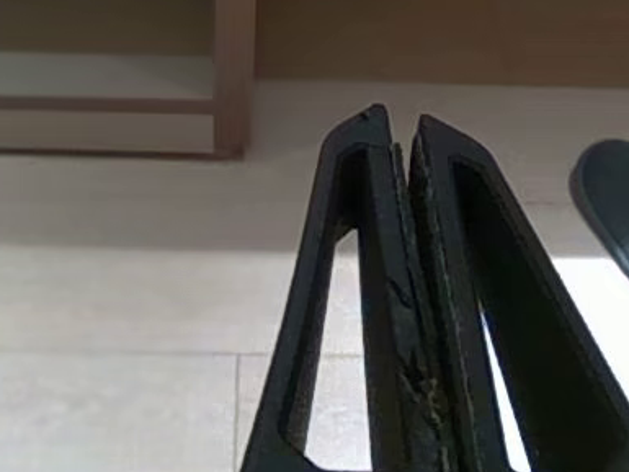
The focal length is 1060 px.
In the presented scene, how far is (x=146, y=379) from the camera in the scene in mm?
900

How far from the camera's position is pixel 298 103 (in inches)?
45.70

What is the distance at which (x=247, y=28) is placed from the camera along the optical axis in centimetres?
98.2

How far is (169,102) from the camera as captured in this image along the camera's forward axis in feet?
3.409

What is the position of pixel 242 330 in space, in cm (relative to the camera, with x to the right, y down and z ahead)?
(-6.4, 8.3, 94.2)

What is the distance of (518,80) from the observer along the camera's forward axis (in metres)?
1.209

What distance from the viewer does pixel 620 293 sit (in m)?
0.998

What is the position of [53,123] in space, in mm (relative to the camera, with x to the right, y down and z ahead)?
(-262, -114, 1054)

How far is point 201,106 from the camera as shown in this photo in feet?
3.425

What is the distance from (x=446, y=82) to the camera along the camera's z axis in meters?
1.197

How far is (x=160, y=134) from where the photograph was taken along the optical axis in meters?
1.070
